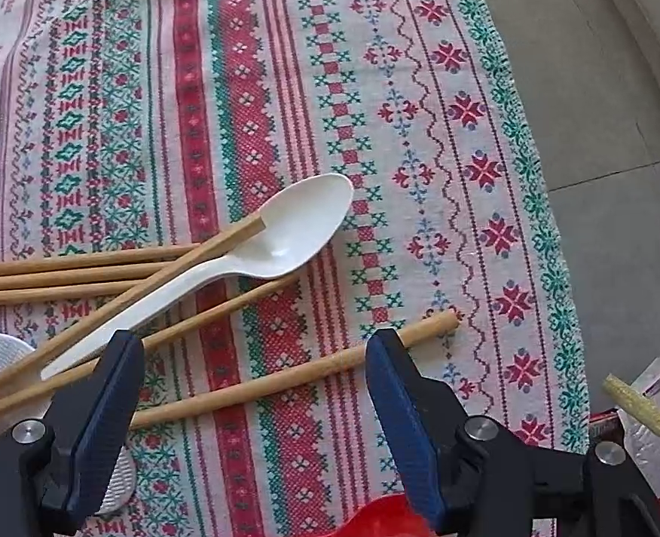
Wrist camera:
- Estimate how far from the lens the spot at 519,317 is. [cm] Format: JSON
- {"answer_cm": 18.4}
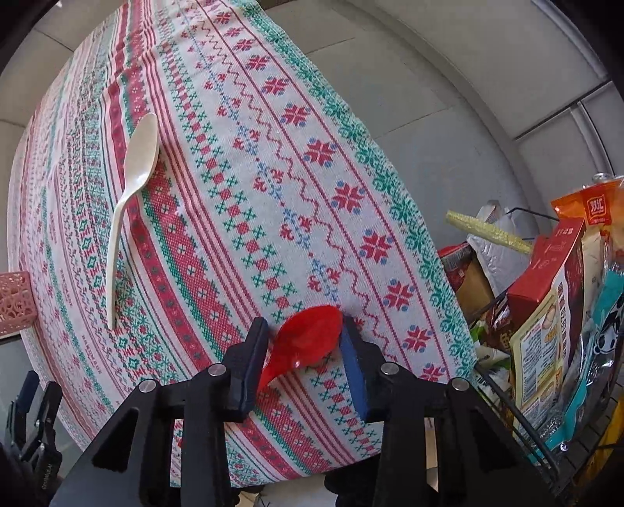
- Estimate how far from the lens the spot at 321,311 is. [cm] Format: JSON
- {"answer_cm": 12.1}
